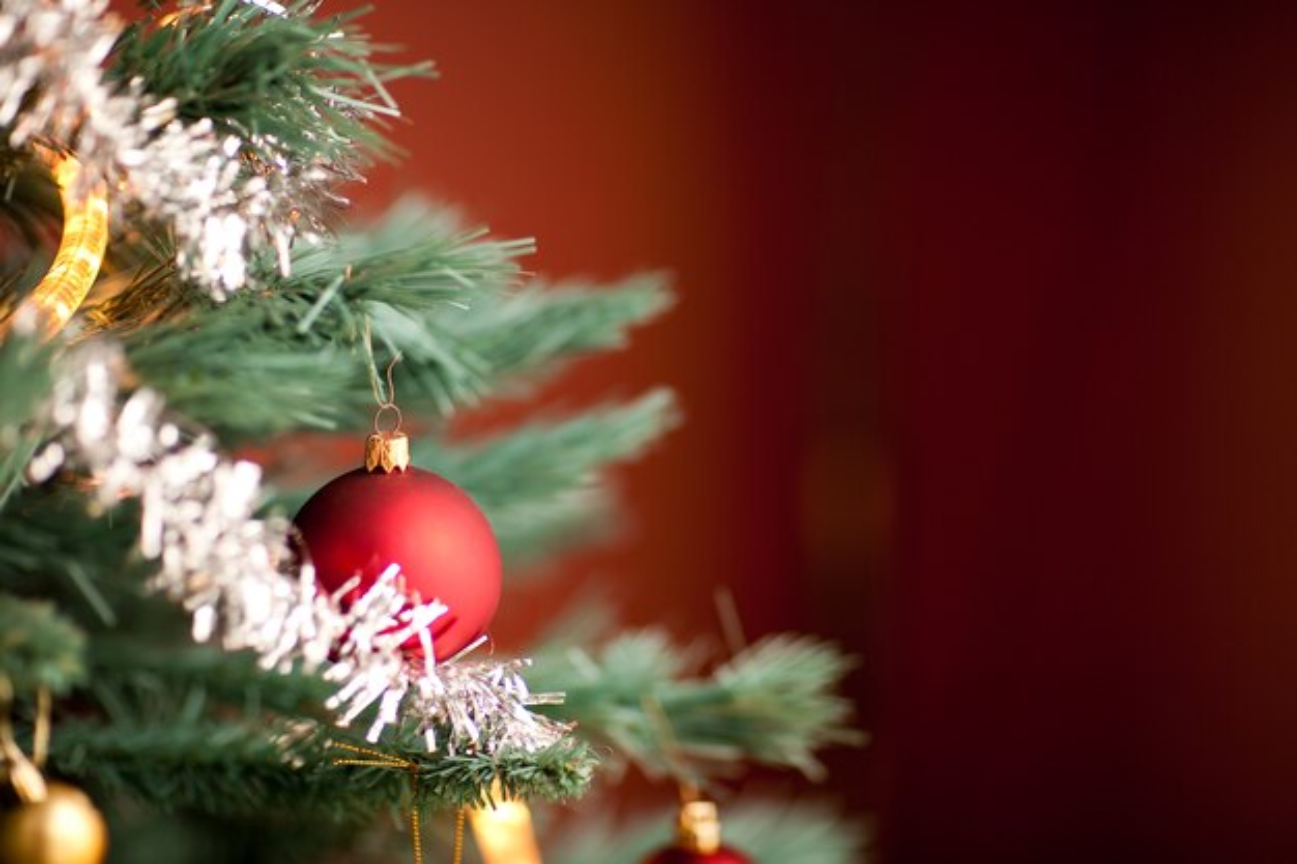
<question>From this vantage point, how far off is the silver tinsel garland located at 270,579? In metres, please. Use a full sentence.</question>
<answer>The silver tinsel garland located at 270,579 sits 0.554 metres from the camera.</answer>
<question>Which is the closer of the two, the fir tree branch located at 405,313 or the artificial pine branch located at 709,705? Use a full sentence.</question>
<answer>Of the fir tree branch located at 405,313 and the artificial pine branch located at 709,705, the camera is closer to the fir tree branch.</answer>
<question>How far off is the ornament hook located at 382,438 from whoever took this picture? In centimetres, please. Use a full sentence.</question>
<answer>Relative to the camera, the ornament hook located at 382,438 sits at a depth of 62.9 centimetres.</answer>
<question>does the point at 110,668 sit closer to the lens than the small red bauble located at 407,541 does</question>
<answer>No.</answer>
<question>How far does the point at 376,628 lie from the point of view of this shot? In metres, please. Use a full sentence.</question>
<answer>Looking through the camera, the point at 376,628 is about 0.576 metres away.</answer>
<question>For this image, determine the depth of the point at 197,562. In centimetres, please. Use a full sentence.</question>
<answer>Relative to the camera, the point at 197,562 sits at a depth of 54.3 centimetres.</answer>
